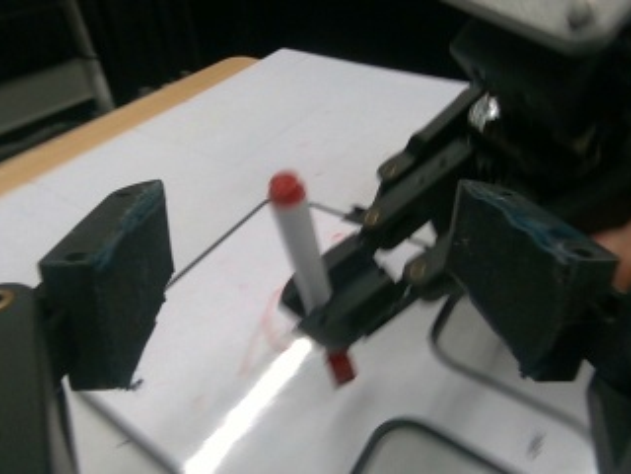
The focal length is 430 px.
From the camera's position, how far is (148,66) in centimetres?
172.2

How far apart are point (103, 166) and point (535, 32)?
382 mm

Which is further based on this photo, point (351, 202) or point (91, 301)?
point (351, 202)

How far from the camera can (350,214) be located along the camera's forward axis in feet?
1.090

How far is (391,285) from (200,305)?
0.152 meters

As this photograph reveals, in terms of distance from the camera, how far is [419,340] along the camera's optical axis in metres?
0.245

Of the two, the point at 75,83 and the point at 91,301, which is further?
the point at 75,83

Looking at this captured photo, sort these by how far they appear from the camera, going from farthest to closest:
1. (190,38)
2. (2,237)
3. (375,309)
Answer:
(190,38) → (2,237) → (375,309)

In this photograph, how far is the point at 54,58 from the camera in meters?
1.471

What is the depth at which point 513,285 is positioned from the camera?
0.285 ft

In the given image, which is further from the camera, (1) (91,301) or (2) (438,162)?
(2) (438,162)

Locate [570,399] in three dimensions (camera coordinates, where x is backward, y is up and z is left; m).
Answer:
(-0.220, -0.081, -0.126)

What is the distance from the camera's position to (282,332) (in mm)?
248

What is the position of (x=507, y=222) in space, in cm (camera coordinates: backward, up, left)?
(-8.6, 0.3, -3.8)

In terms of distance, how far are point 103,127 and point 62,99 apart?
1.359 meters

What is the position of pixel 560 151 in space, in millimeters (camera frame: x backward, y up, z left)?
(-142, 28, -79)

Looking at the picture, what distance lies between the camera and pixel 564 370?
0.081m

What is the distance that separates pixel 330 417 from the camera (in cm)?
21.0

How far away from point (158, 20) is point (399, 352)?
1866 mm

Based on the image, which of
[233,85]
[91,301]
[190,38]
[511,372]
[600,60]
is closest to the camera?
[91,301]

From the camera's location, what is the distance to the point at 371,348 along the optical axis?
0.789 feet

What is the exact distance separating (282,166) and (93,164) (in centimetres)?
18.5

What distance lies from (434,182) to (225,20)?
4.611 ft
